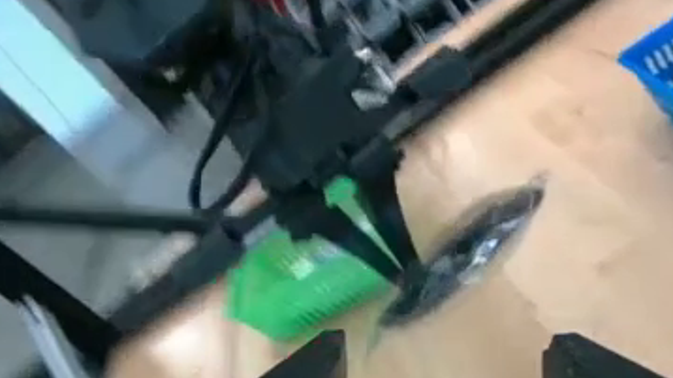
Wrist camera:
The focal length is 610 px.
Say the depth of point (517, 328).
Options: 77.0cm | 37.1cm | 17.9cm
37.1cm
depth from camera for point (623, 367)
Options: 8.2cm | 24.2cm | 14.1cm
8.2cm
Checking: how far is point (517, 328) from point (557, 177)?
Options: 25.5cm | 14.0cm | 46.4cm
14.0cm
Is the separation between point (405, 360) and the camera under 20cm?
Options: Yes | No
No
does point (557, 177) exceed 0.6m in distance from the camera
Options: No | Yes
No
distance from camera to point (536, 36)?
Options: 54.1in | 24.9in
24.9in
